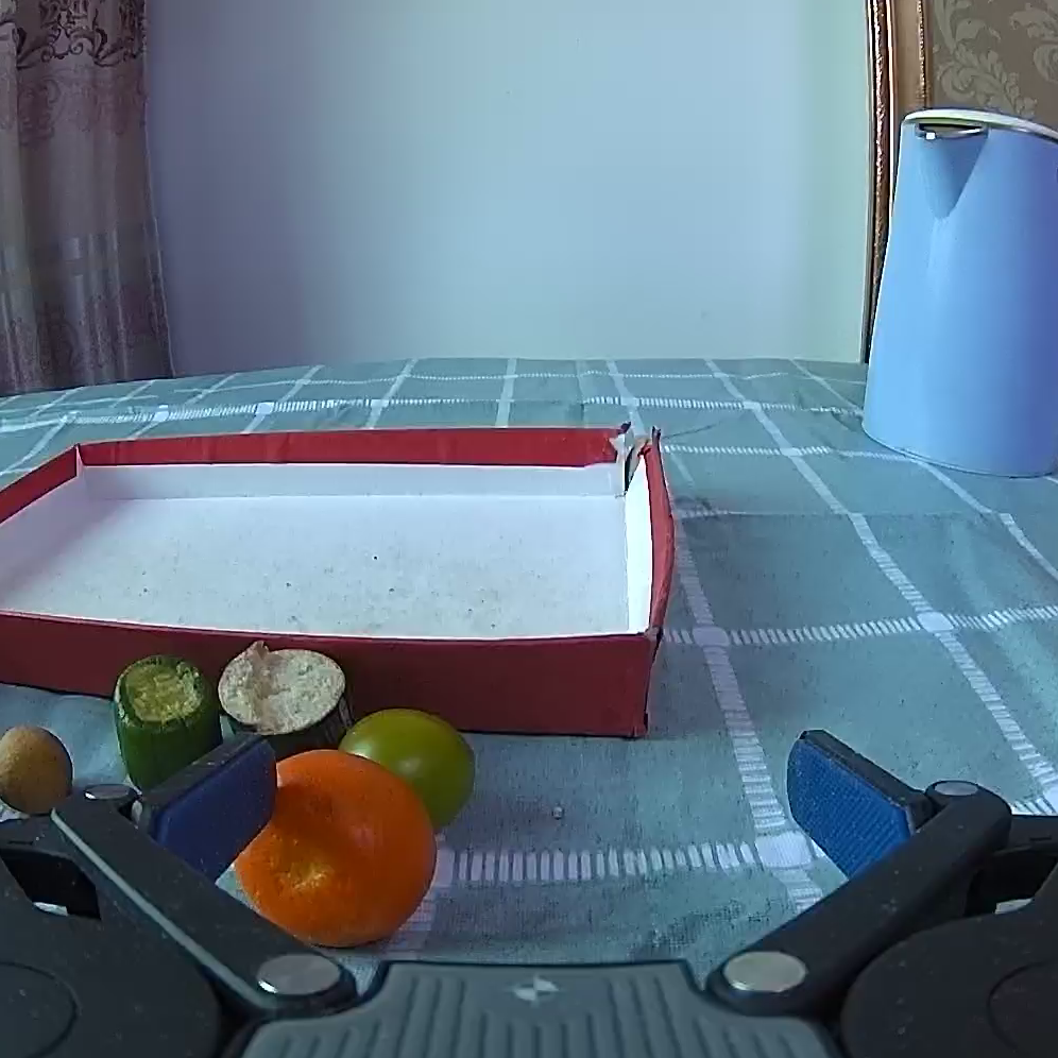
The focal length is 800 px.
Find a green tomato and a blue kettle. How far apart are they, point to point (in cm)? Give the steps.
Green tomato: at (415, 761), depth ≈ 17.9 cm
Blue kettle: at (972, 288), depth ≈ 41.0 cm
Offset across the image ≈ 35.9 cm
Depth offset = 41.0 - 17.9 = 23.1 cm
Distance = √(offset across the image² + depth offset²) = √(35.9² + 23.1²) = 42.7 cm
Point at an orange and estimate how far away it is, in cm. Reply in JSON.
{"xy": [342, 848], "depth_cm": 14.7}
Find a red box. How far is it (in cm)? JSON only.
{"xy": [437, 683], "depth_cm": 21.8}
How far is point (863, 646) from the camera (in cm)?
26.7
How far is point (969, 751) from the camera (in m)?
0.21
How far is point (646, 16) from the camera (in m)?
0.94
